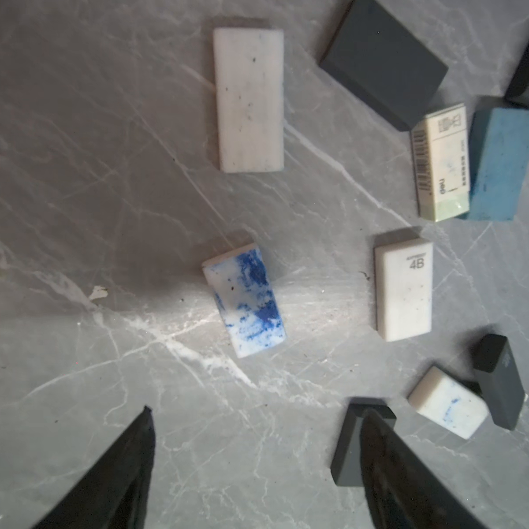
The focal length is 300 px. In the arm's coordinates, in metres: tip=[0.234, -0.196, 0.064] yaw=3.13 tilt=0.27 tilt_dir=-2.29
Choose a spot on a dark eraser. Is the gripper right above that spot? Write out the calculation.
Dark eraser: at (376, 59)
Where the gripper would land: (244, 354)
Offset right in the image ≈ 0.051 m
Offset up in the image ≈ 0.112 m
Image right, in the arm's axes = (cos(yaw), sin(yaw)) = (cos(3.13), sin(3.13)) = (-1.000, 0.012)
Image up, in the arm's axes = (-sin(yaw), cos(yaw)) = (-0.012, -1.000)
Move = offset right * image right + offset up * image up = 0.051 * (-1.000, 0.012) + 0.112 * (-0.012, -1.000) = (-0.052, -0.111) m
Goal = tip + move = (0.234, -0.196) + (-0.052, -0.111) = (0.182, -0.307) m
Length of the move = sqrt((-0.052)^2 + (-0.111)^2) = 0.123 m
Lined up (within 0.02 m)? 0.123 >= 0.02, so no
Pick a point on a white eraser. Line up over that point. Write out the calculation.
White eraser: at (247, 48)
Where the gripper would land: (244, 354)
Offset right in the image ≈ 0.003 m
Offset up in the image ≈ 0.113 m
Image right, in the arm's axes = (cos(yaw), sin(yaw)) = (cos(3.13), sin(3.13)) = (-1.000, 0.012)
Image up, in the arm's axes = (-sin(yaw), cos(yaw)) = (-0.012, -1.000)
Move = offset right * image right + offset up * image up = 0.003 * (-1.000, 0.012) + 0.113 * (-0.012, -1.000) = (-0.004, -0.113) m
Goal = tip + move = (0.234, -0.196) + (-0.004, -0.113) = (0.230, -0.309) m
Length of the move = sqrt((-0.004)^2 + (-0.113)^2) = 0.113 m
Already lined up (within 0.02 m)? 0.113 >= 0.02, so no
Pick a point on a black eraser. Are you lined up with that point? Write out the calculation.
Black eraser: at (503, 392)
Where the gripper would land: (244, 354)
Offset right in the image ≈ 0.136 m
Offset up in the image ≈ -0.031 m
Image right, in the arm's axes = (cos(yaw), sin(yaw)) = (cos(3.13), sin(3.13)) = (-1.000, 0.012)
Image up, in the arm's axes = (-sin(yaw), cos(yaw)) = (-0.012, -1.000)
Move = offset right * image right + offset up * image up = 0.136 * (-1.000, 0.012) + (-0.031) * (-0.012, -1.000) = (-0.136, 0.033) m
Goal = tip + move = (0.234, -0.196) + (-0.136, 0.033) = (0.098, -0.163) m
Length of the move = sqrt((-0.136)^2 + 0.033^2) = 0.140 m
Lined up (within 0.02 m)? 0.140 >= 0.02, so no
